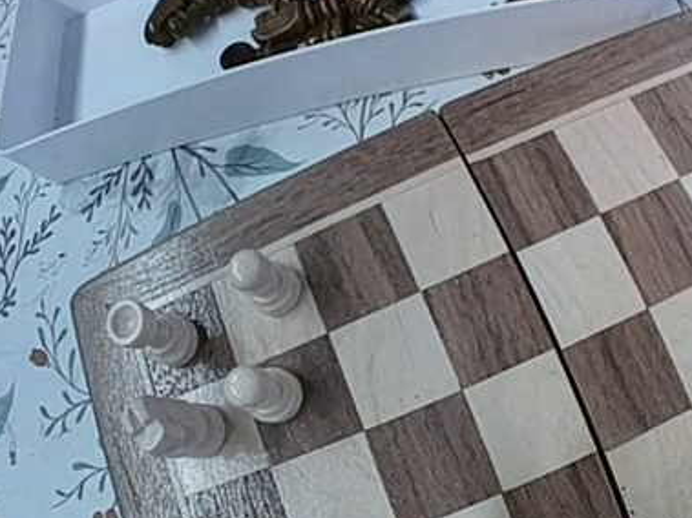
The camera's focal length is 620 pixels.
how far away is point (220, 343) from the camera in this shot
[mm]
188 millimeters.
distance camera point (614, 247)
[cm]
16.9 centimeters.
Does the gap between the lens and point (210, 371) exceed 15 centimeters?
Yes.
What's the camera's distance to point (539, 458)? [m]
0.157 meters.
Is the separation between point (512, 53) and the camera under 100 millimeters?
No.
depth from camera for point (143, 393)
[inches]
7.5 inches.
